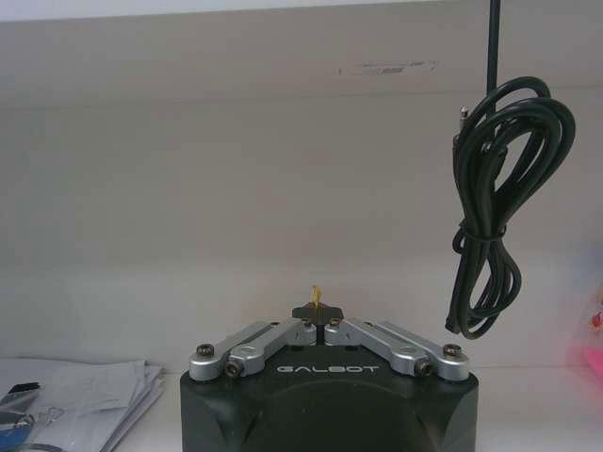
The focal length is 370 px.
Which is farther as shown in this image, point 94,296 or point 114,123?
point 94,296

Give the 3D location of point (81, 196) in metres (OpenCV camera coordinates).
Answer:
(-0.277, -0.043, 0.473)

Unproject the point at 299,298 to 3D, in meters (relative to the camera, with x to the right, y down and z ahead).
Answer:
(0.003, 0.092, 0.487)

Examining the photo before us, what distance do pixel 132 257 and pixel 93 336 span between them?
132mm

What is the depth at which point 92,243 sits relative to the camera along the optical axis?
0.48 meters

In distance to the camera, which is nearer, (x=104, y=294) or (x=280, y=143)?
(x=280, y=143)

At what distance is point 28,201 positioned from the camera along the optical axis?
1.564ft

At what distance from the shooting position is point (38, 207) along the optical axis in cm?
47.8

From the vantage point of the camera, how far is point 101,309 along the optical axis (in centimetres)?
50.2

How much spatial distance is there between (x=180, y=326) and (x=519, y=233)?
1.494ft

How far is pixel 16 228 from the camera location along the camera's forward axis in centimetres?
48.4

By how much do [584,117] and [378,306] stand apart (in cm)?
32.5

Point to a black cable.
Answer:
[494, 202]

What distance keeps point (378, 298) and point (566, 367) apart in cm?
26.6

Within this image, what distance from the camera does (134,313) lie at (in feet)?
1.64

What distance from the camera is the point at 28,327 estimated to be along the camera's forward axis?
20.05 inches

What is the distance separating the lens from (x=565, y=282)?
46.4 cm
